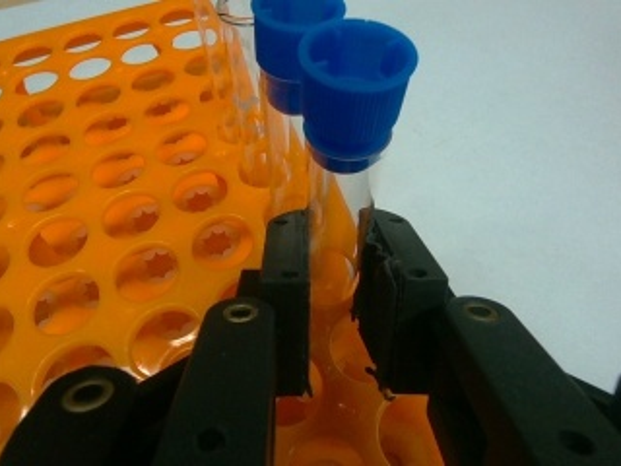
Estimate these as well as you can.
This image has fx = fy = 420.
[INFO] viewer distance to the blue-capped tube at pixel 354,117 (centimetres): 5.4
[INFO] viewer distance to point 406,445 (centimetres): 9.2
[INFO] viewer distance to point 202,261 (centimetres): 12.3
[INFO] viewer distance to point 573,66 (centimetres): 25.1
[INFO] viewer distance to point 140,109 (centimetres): 16.0
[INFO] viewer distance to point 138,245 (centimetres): 12.4
